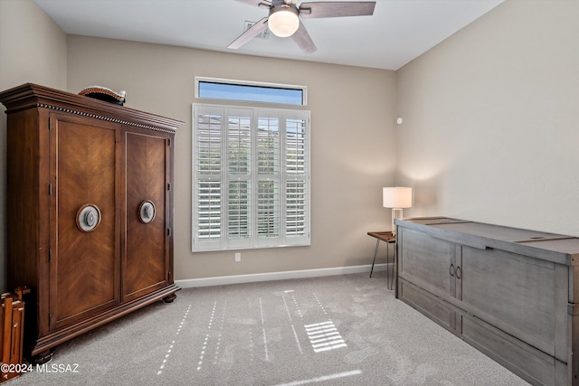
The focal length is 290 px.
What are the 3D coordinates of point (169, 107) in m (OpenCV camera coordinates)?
(-1.45, -1.04, 3.51)

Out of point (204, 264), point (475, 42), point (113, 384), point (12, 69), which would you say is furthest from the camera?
point (204, 264)

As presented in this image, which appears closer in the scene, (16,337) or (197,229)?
(16,337)

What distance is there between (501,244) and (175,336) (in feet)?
8.60

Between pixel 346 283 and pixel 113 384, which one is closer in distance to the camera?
pixel 113 384

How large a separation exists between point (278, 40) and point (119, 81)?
189cm

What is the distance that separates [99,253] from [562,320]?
130 inches

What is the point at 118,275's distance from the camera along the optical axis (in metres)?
2.61

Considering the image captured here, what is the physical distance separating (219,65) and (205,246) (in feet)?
7.46

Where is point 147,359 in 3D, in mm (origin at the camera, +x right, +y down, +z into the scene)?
(-1048, 1224, 2139)

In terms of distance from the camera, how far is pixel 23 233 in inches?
85.2

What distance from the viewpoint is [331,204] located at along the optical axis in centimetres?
408

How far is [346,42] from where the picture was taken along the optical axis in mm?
3438

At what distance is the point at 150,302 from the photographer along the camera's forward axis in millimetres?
2875

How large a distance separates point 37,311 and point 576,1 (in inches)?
177

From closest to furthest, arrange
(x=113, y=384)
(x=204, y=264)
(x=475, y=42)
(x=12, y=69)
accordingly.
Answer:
(x=113, y=384), (x=12, y=69), (x=475, y=42), (x=204, y=264)

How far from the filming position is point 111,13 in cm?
284

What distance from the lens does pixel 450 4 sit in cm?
271

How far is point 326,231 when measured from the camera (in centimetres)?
407

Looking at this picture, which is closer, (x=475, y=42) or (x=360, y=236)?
(x=475, y=42)

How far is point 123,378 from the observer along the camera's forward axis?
193cm

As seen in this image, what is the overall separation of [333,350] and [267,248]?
5.83 feet

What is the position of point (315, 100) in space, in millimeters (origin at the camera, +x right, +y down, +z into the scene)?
(355, -1269, 4000)
